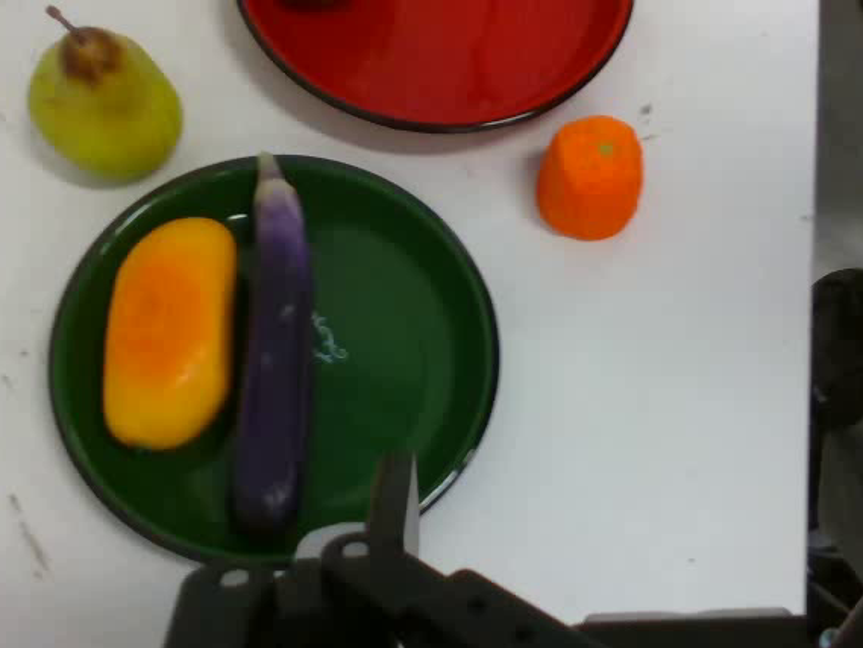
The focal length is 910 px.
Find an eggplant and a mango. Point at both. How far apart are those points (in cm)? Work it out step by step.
Eggplant: at (278, 349), depth ~ 44.6 cm
Mango: at (169, 336), depth ~ 43.9 cm
Offset in the image plane ~ 5.0 cm
Depth offset = 44.6 - 43.9 = 0.7 cm
Straight-line distance = sqrt(offset in the image plane**2 + depth offset**2) = sqrt(5.0**2 + 0.7**2) = 5.0 cm
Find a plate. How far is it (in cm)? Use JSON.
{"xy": [399, 349], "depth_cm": 49.2}
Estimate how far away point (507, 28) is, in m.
0.57
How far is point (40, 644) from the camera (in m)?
0.44
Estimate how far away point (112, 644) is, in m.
0.44
